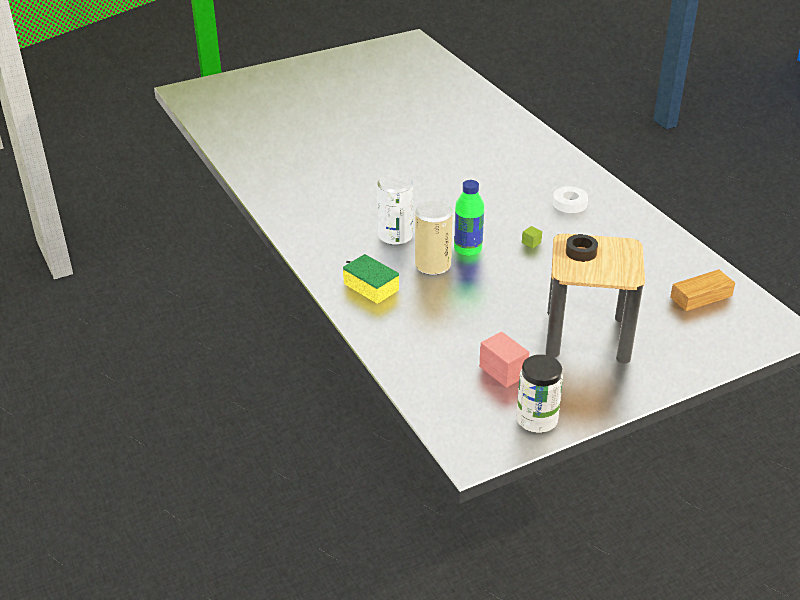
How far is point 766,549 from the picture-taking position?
2456 mm

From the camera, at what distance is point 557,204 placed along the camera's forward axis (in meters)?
2.102

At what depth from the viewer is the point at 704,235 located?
136.57 inches

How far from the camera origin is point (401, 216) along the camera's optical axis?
1.972m

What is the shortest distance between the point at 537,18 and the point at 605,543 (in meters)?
3.023

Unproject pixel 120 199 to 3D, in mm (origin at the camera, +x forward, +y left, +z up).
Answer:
(3658, 959, 345)

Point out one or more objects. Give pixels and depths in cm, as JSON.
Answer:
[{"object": "block", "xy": [502, 358], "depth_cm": 167.5}, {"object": "cube", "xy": [532, 237], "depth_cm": 198.8}]

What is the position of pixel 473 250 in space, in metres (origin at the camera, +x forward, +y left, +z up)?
(1.980, -0.136, 0.092)

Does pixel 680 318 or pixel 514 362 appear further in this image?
pixel 680 318

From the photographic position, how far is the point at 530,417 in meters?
1.595

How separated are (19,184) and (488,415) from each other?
103.25 inches

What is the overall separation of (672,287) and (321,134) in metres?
0.881

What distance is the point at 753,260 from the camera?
11.015 ft

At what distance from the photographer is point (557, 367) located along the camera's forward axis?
5.146 feet

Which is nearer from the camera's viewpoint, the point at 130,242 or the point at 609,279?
the point at 609,279

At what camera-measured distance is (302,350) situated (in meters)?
3.022

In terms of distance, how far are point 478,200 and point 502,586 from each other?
0.937m

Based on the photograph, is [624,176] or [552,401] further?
[624,176]
